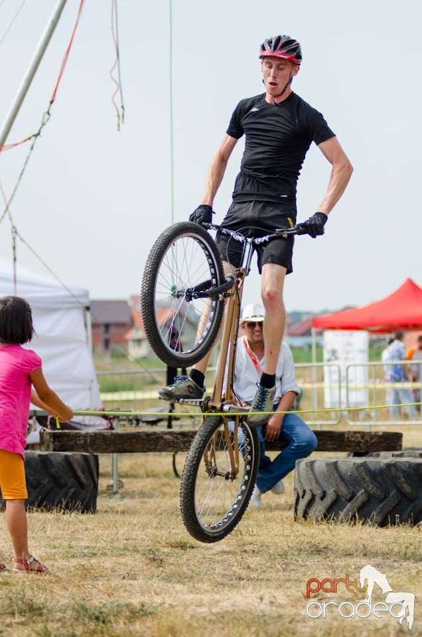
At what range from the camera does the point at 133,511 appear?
15789mm

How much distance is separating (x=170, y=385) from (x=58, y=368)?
15.4 m

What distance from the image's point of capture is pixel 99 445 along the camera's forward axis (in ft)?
54.1

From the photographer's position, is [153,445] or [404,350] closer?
[153,445]

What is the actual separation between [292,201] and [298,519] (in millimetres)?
3134

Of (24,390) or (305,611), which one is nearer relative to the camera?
(305,611)

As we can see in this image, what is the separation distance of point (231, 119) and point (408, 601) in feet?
17.4

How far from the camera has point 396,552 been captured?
35.1ft

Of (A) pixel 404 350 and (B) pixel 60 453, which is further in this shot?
(A) pixel 404 350

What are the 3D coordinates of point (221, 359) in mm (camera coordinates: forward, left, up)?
(11547, -68, -270)

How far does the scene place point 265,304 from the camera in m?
11.4

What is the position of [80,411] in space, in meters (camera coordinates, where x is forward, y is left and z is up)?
(11.27, 0.84, -0.60)

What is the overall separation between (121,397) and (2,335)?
1971 centimetres

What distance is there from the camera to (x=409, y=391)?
30.7 meters

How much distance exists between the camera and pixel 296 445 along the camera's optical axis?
16047 mm

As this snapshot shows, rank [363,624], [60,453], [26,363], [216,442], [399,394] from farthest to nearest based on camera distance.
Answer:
[399,394]
[60,453]
[216,442]
[26,363]
[363,624]

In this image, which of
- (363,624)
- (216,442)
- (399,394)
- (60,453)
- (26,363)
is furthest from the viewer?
(399,394)

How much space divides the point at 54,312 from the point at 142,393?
147 inches

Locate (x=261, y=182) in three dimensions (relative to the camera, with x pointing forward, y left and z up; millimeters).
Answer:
(11680, -336, 909)

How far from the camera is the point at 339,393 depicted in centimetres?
2578

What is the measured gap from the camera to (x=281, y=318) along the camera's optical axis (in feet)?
37.7

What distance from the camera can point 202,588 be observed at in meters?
8.90

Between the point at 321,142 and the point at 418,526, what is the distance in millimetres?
3121
